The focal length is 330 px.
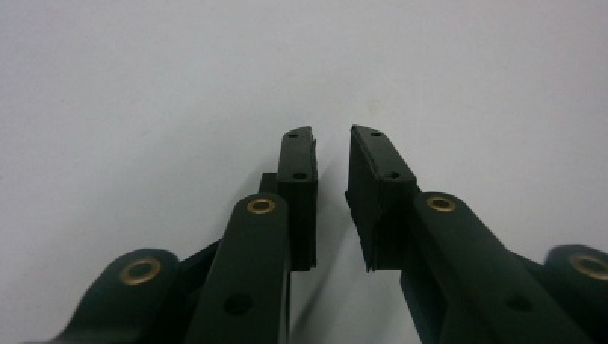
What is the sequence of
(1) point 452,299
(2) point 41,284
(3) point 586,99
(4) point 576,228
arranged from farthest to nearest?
(3) point 586,99 → (4) point 576,228 → (2) point 41,284 → (1) point 452,299

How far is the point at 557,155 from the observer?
13.5 centimetres

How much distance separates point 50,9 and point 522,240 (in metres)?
0.215

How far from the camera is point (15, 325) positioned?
0.298ft

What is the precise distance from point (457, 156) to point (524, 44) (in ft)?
0.279

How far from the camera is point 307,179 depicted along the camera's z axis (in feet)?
0.245

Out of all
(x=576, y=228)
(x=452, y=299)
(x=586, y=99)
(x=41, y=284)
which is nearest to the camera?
(x=452, y=299)

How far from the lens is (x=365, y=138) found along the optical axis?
9.3cm

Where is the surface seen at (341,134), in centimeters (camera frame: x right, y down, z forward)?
(1.5, -1.5, 12.9)

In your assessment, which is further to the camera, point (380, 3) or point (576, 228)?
point (380, 3)

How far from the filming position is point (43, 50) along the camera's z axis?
0.441ft

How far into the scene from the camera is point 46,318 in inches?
3.63

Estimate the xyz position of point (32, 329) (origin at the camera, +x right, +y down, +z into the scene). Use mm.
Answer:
(-74, 43, 91)

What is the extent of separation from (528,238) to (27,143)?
0.181 meters

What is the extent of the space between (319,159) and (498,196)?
0.070 m

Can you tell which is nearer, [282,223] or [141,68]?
[282,223]

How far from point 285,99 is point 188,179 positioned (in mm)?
50

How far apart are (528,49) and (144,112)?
0.183m

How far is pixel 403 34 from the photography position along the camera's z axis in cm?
15.8

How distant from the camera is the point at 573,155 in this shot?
13.5 cm

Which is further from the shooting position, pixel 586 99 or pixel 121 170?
pixel 586 99

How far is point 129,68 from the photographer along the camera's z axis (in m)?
0.134

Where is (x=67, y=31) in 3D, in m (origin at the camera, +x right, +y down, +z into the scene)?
(-0.101, -0.060, 0.140)
